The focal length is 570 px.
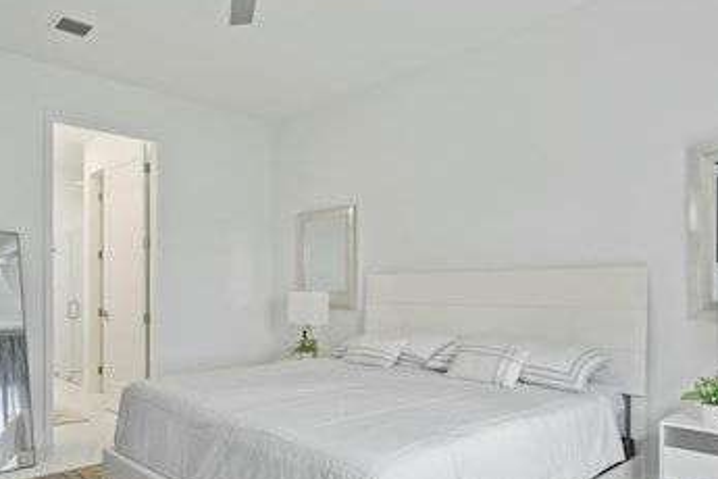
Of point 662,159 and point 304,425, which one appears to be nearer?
point 304,425

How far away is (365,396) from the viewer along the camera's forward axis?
271cm

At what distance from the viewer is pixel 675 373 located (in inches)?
124

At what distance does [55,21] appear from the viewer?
3592 millimetres

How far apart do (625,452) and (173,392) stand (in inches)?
93.4

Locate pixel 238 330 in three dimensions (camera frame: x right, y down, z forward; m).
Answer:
(-1.18, 0.89, 5.36)

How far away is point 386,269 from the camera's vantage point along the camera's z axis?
466cm

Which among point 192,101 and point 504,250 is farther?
point 192,101

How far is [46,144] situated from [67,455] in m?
2.28

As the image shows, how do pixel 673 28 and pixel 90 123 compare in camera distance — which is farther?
pixel 90 123

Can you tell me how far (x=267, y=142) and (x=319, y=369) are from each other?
2927mm

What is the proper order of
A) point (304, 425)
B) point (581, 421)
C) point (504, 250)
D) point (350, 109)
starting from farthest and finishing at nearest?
point (350, 109) → point (504, 250) → point (581, 421) → point (304, 425)

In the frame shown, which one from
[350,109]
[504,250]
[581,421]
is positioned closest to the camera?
[581,421]

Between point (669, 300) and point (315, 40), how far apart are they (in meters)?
2.71

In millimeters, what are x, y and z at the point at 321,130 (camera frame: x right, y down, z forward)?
(-371, -984, 5339)

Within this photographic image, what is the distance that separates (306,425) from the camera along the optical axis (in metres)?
2.12

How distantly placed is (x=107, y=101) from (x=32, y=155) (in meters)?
0.77

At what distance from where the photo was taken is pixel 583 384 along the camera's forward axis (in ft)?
9.97

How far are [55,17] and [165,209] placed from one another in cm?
179

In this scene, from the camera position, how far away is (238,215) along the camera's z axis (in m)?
5.48

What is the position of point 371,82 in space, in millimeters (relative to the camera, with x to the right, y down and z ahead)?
(76, -1268, 4831)

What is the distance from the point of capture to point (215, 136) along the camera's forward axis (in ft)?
17.6

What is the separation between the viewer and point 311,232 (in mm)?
5341
